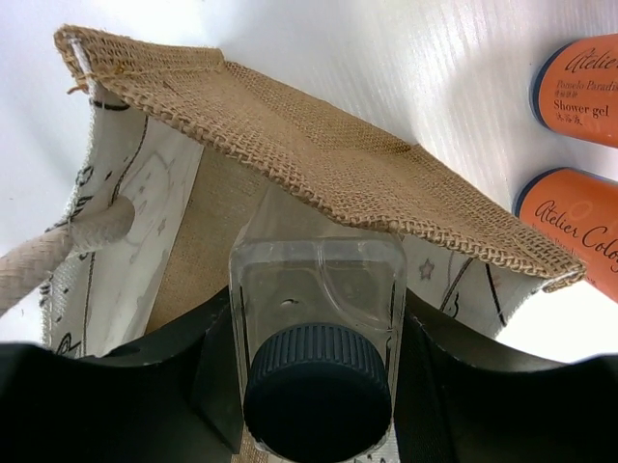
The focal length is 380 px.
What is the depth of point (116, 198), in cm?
10.8
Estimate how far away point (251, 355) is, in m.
0.10
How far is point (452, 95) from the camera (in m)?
0.23
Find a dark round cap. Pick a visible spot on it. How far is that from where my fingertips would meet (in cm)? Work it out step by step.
Where the fingertips would meet: at (316, 280), depth ≈ 14.9 cm
Dark round cap: at (318, 395), depth ≈ 8.3 cm
Forward = object depth − fingertip depth = 8.3 − 14.9 = -6.6 cm
Right of the fingertips ≈ 0.0 cm
Down from the fingertips ≈ 1.7 cm
Distance = √(forward² + right² + down²) = √((-6.6)² + 0.0² + 1.7²) = 6.8 cm
